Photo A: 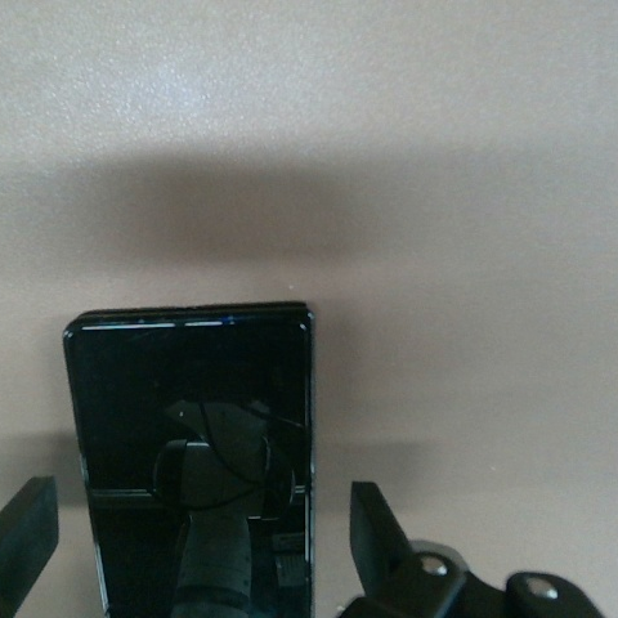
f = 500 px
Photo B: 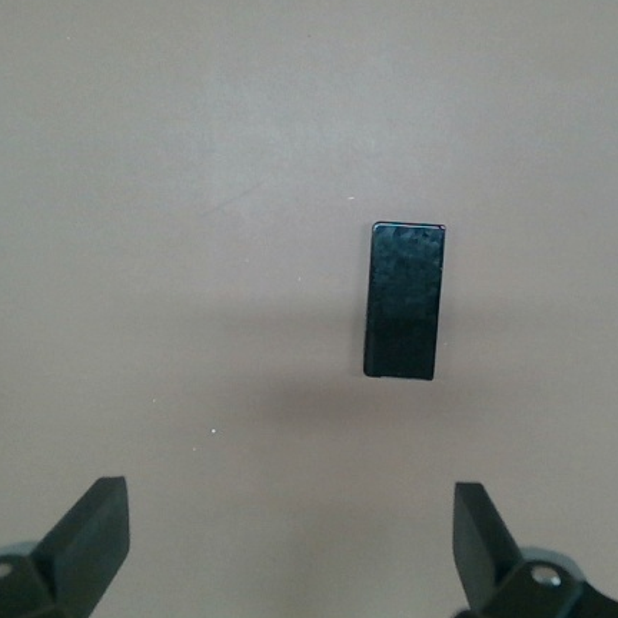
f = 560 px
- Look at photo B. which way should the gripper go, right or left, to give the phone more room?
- left
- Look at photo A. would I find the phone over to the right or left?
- left
